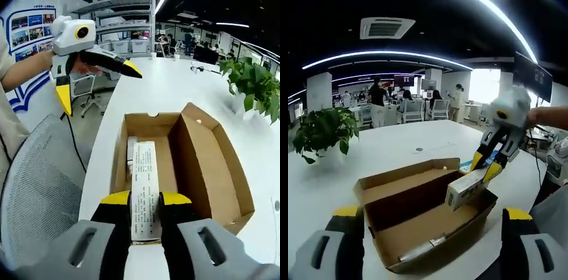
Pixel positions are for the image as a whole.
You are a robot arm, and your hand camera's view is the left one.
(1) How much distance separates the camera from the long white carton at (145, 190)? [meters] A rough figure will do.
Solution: Approx. 0.11 meters
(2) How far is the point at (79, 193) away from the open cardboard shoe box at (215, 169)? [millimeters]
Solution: Approx. 354 millimeters
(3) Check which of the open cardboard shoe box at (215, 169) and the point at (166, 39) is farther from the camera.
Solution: The point at (166, 39)
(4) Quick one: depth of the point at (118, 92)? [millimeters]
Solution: Approx. 594 millimeters
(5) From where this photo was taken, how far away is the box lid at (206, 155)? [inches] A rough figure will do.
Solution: Approx. 10 inches
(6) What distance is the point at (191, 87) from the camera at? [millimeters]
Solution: Approx. 633 millimeters
